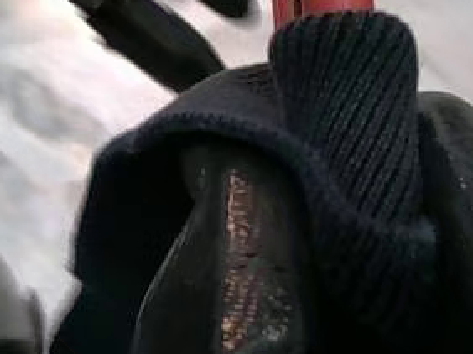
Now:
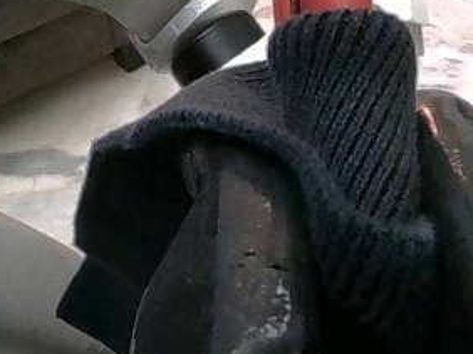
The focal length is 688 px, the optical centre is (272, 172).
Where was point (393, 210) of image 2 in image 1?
on the gripper
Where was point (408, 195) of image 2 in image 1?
on the gripper
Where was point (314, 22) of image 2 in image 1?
on the gripper
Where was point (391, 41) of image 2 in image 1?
on the gripper
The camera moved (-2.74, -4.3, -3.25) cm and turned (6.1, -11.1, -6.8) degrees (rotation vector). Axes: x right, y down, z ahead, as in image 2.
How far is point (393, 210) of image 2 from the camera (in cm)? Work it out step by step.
In image 1: it moves with the camera, so can't triangulate
Depth ≈ 6.5 cm
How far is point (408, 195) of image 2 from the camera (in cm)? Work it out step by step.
In image 1: it moves with the camera, so can't triangulate
Depth ≈ 6.6 cm
